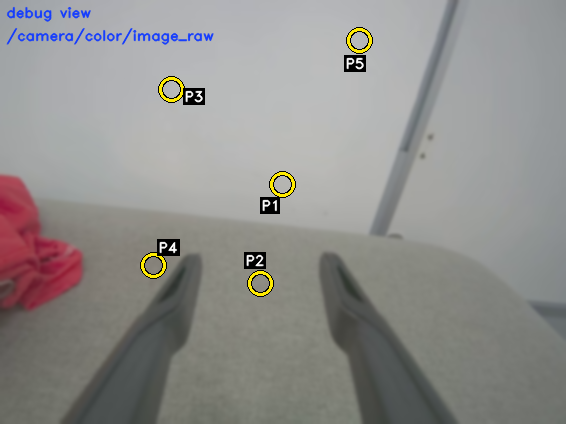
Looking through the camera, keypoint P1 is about 569 millimetres away.
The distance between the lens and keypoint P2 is 278 millimetres.
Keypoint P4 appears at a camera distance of 272 millimetres.
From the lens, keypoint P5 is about 478 millimetres away.
